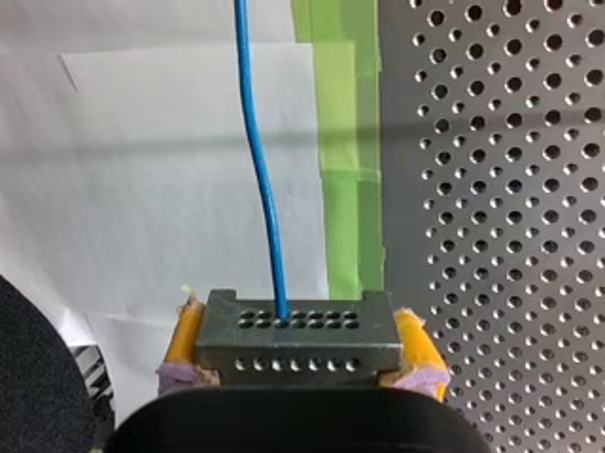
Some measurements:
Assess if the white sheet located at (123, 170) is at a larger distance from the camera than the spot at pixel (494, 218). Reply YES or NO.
YES
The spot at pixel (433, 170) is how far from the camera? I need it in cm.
about 35.9 centimeters
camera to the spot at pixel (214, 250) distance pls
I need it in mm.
about 457 millimeters
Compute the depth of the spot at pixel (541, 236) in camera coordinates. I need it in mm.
about 354 millimeters
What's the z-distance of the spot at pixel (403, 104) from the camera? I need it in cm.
about 34.8 centimeters
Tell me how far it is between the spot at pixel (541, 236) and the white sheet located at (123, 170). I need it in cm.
about 30.9 centimeters
